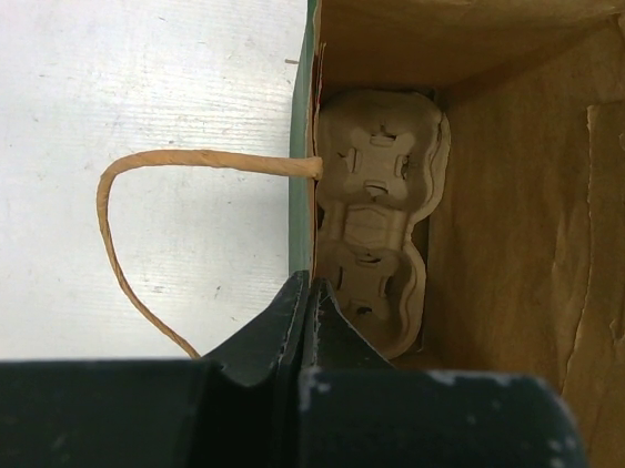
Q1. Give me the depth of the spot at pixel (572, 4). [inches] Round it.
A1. around 7 inches

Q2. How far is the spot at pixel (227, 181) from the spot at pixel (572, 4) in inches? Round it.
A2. around 11 inches

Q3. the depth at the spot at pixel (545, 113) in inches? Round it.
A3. around 9 inches

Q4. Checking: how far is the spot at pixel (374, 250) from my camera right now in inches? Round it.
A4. around 14 inches

